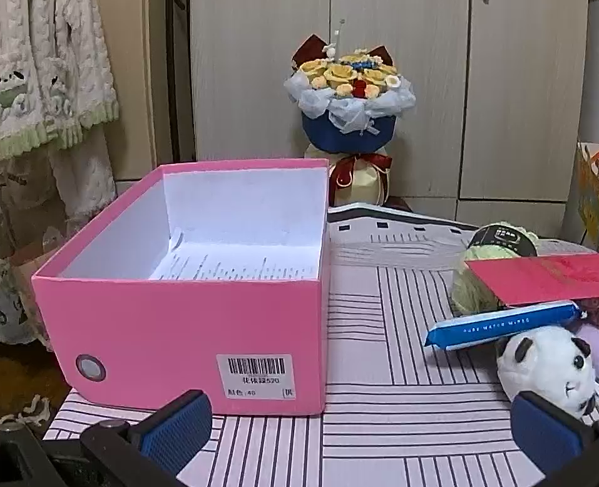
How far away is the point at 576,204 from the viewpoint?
1152mm

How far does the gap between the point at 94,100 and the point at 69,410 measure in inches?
40.20

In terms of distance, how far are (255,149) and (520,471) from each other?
1.055 meters

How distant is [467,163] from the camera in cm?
118.3

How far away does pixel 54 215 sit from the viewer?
53.84 inches

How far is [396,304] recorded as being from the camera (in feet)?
1.502

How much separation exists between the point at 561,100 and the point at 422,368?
3.502 feet

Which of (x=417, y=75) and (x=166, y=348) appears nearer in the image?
(x=166, y=348)

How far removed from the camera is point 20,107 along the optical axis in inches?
35.59

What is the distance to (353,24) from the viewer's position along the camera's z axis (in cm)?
106.2

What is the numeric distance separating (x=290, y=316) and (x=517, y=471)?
0.181 meters

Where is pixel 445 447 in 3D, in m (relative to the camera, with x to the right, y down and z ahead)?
(0.097, 0.137, 0.282)

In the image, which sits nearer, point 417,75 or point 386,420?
point 386,420

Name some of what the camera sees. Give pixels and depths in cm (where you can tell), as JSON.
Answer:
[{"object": "yarn", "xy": [470, 290]}, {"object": "pink box", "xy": [188, 299], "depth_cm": 27.4}, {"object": "striped cloth", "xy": [414, 432], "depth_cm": 29.9}]

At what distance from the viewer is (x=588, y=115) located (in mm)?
1091

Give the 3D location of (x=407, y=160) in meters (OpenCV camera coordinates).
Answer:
(0.280, -0.220, 1.191)

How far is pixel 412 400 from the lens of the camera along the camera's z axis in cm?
32.9
